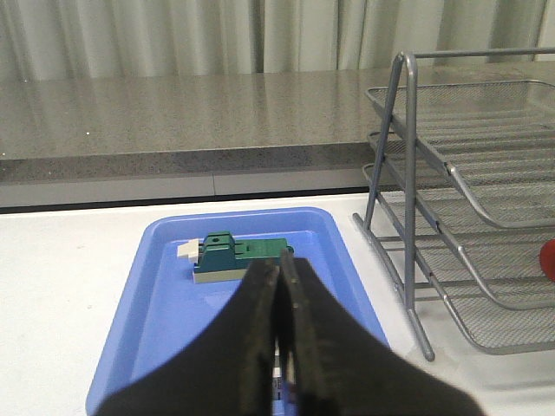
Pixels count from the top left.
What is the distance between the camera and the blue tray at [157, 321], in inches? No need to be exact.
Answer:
18 inches
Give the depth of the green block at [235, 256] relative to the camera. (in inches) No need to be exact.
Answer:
20 inches
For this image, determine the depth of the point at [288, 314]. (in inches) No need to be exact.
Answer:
4 inches
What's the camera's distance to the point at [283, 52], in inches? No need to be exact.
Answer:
47 inches
